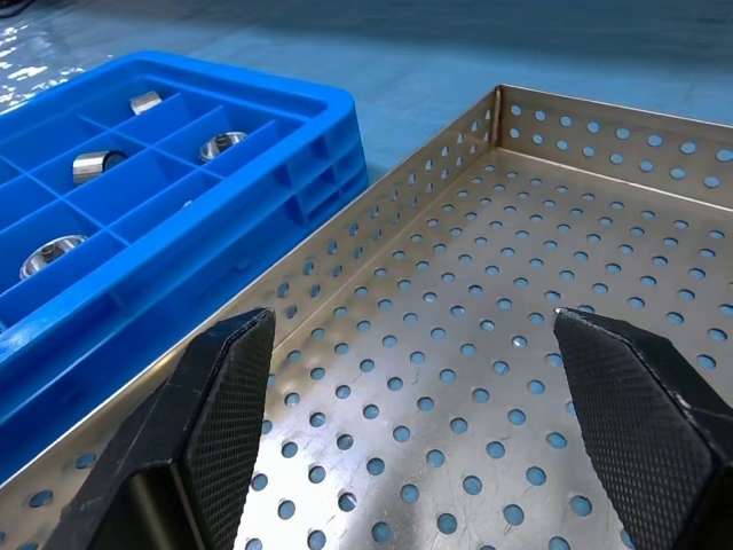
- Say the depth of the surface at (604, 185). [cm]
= 24.1
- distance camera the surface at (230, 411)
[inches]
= 2.8
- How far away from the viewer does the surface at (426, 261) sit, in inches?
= 8.8
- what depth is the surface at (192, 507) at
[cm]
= 5.9
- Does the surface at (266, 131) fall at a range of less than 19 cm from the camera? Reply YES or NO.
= NO
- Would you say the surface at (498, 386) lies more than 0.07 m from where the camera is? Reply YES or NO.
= YES
